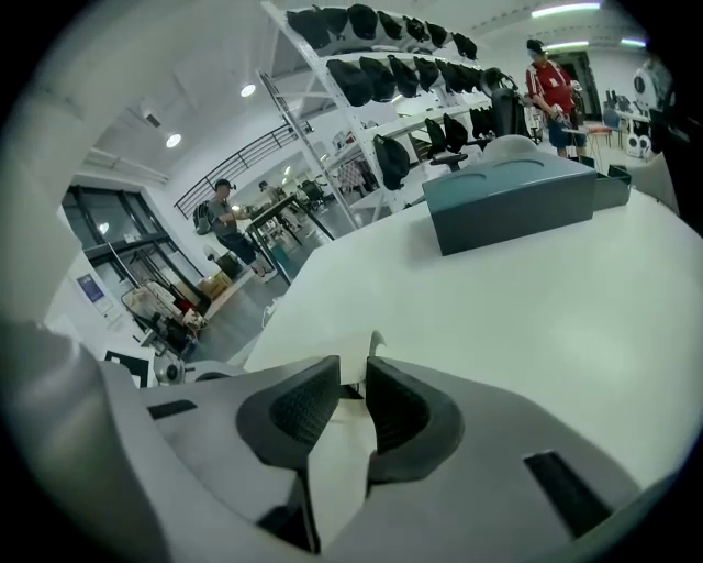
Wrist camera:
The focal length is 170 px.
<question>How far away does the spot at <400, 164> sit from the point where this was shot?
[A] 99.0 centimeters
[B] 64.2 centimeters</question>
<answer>[B] 64.2 centimeters</answer>
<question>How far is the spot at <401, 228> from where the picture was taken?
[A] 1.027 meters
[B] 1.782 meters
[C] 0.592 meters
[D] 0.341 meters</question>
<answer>[D] 0.341 meters</answer>
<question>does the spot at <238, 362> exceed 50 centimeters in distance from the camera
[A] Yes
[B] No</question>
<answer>[A] Yes</answer>
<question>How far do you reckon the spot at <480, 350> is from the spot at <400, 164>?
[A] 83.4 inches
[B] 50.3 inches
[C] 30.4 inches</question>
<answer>[C] 30.4 inches</answer>
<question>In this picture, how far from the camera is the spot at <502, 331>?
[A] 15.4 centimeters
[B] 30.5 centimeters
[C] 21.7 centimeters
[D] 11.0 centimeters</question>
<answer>[D] 11.0 centimeters</answer>
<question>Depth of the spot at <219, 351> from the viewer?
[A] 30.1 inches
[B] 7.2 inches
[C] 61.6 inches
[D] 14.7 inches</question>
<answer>[C] 61.6 inches</answer>
